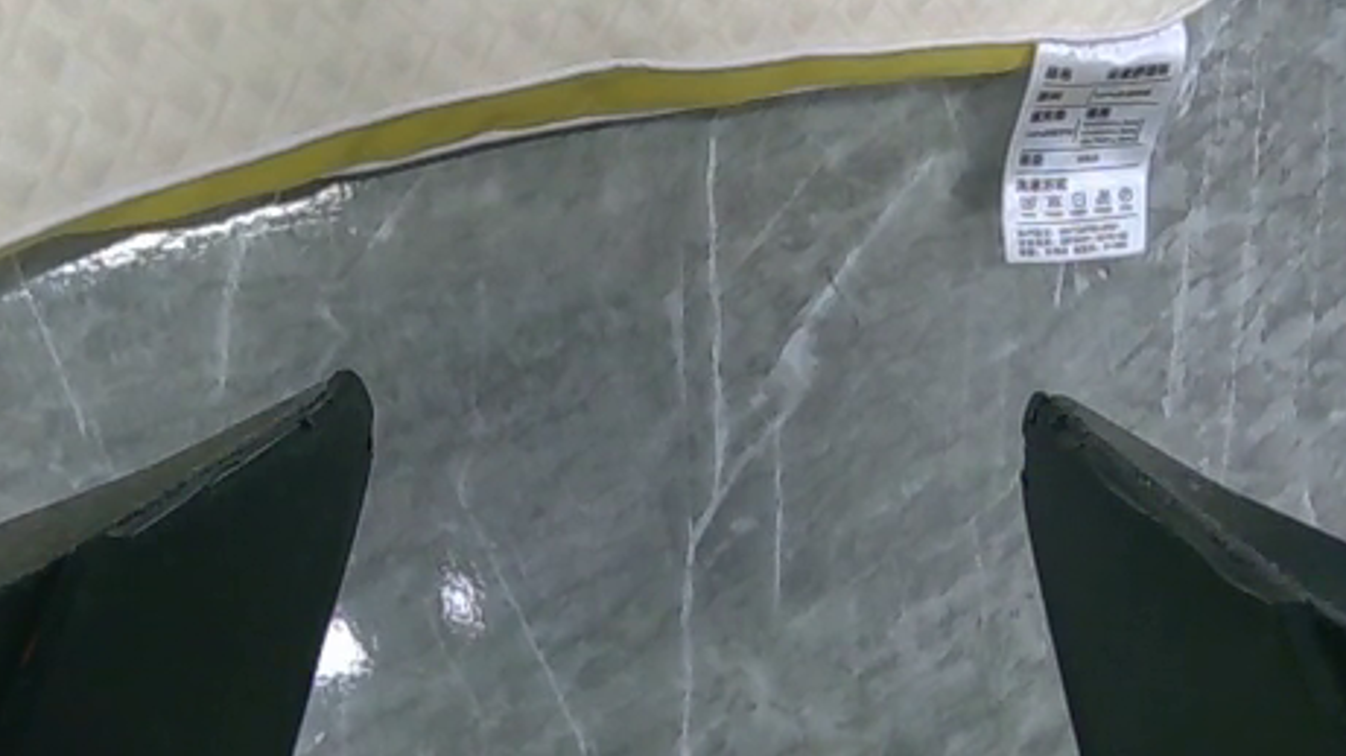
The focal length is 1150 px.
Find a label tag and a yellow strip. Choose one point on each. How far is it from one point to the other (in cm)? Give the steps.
Label tag: at (1075, 199), depth ≈ 35.2 cm
Yellow strip: at (608, 94), depth ≈ 30.4 cm
Gap across the image ≈ 14.1 cm
Depth gap = 35.2 - 30.4 = 4.8 cm
Distance = √(gap across the image² + depth gap²) = √(14.1² + 4.8²) = 14.9 cm
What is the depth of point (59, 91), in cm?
23.8
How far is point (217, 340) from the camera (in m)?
0.31
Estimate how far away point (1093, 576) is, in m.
0.12
